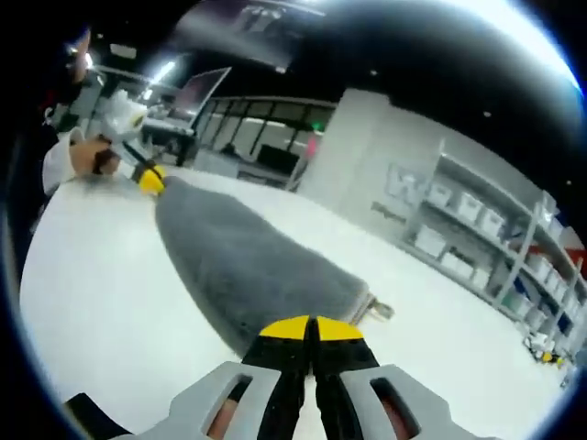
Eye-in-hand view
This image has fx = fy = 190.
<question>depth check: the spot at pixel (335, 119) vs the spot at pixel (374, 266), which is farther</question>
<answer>The spot at pixel (335, 119)</answer>
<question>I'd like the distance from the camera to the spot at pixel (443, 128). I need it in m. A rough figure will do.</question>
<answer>2.1m</answer>
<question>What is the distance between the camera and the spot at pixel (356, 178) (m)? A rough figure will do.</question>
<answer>2.7m</answer>
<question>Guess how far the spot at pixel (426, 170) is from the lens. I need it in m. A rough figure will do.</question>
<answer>2.3m</answer>
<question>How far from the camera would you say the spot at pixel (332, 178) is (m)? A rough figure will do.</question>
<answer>2.7m</answer>
